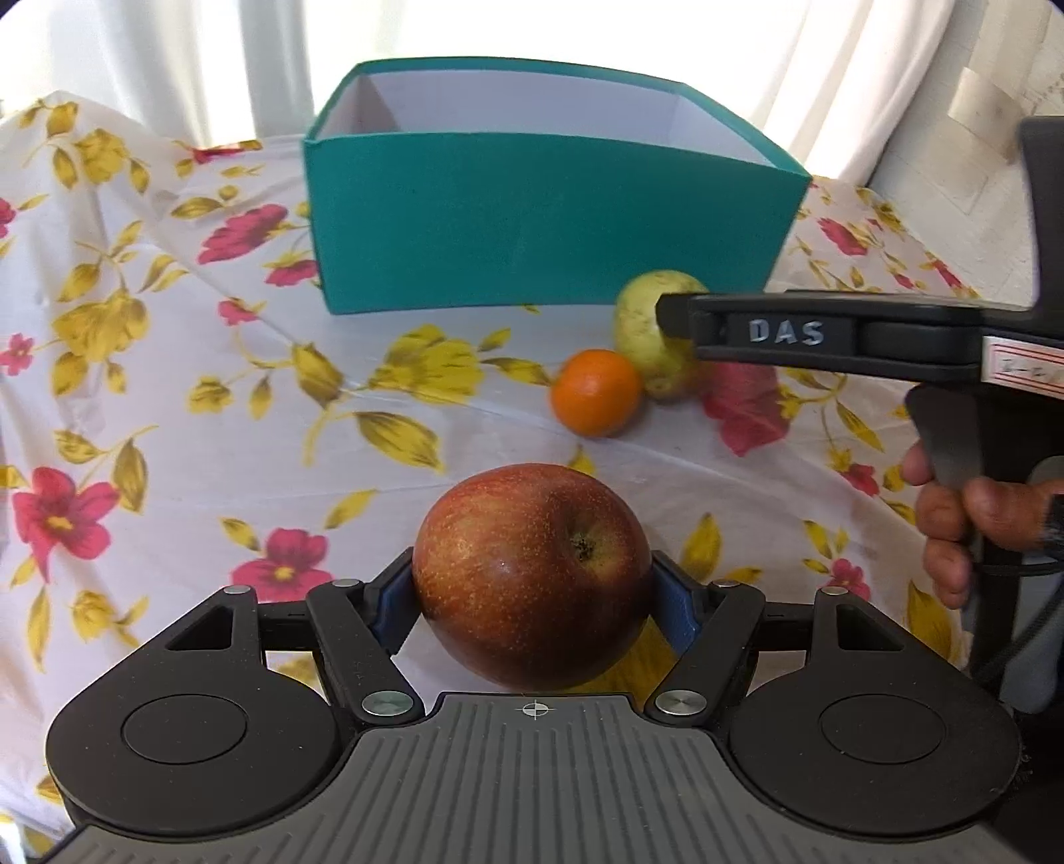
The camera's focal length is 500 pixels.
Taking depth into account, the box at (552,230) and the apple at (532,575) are 20.1 cm apart.
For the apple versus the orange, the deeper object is the orange.
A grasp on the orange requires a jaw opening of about 3.9 cm.
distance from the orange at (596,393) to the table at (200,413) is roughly 19.9 cm
